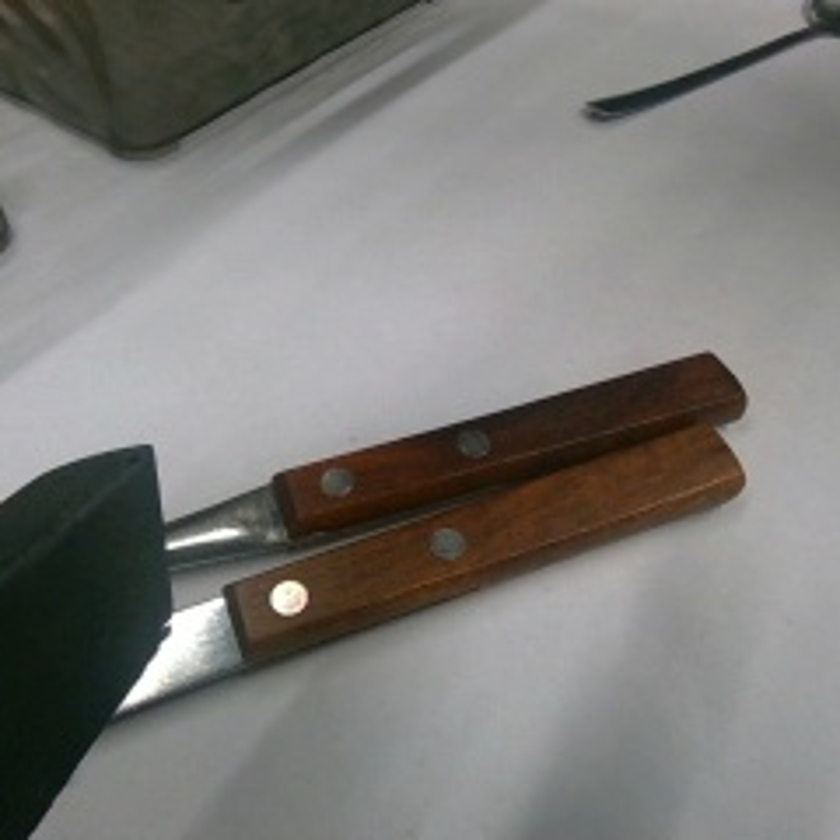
As the image shows it, is the fork at (x=344, y=495) left or right of the blade at (x=201, y=656)?
right
To place the blade at (x=201, y=656) at the wooden handle at (x=435, y=558), which direction across the image would it travel, left or right?
right
To get to the fork at (x=344, y=495), what vertical direction in the photo does the blade at (x=201, y=656) need to move in?
up
Is the measured width of the wooden handle at (x=435, y=558) above 1.3 inches? Write 1 for yes and 0 for no.
0
